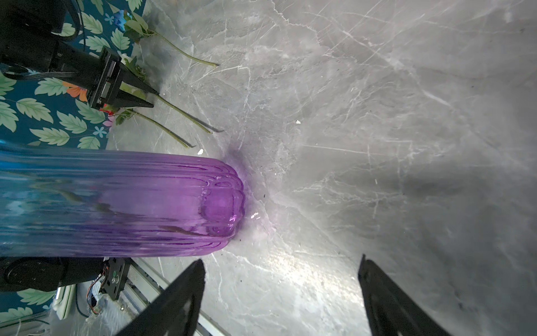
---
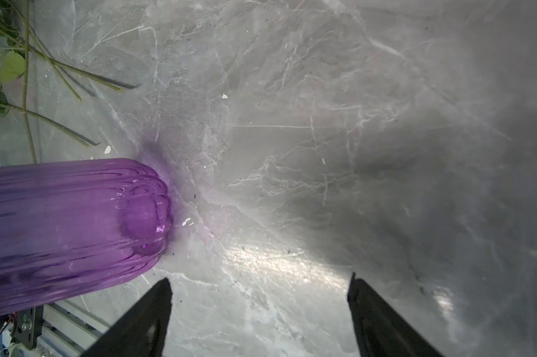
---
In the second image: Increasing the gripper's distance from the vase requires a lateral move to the right.
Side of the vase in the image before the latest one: left.
